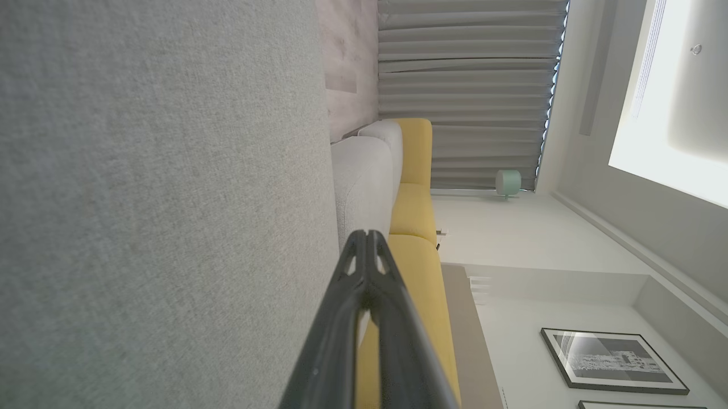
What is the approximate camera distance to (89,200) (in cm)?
11.6

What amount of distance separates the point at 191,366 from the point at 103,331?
2.72 inches

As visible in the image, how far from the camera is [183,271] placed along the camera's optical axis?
0.554 ft

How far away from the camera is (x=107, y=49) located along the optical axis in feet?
0.401

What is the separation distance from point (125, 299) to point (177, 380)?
67mm

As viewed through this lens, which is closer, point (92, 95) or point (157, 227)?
point (92, 95)

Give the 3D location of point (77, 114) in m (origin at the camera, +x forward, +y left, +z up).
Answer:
(0.111, 0.121, 0.043)

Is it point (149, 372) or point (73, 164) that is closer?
point (73, 164)

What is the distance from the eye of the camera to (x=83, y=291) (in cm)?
11.3

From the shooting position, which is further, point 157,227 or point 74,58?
point 157,227

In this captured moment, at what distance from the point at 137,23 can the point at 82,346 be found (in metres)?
0.158

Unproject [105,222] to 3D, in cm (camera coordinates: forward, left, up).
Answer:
(12.3, 11.9, -0.3)

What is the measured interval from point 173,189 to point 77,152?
0.164 feet

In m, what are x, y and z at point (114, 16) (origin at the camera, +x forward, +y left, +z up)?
(0.125, 0.121, 0.097)

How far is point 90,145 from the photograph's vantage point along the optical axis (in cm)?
11.6

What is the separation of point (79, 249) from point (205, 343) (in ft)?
0.327

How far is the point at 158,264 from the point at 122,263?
0.022m

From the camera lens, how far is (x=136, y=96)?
13.5 centimetres

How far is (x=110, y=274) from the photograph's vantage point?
12.5cm

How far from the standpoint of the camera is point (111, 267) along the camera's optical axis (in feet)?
0.411

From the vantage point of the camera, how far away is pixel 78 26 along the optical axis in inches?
4.32
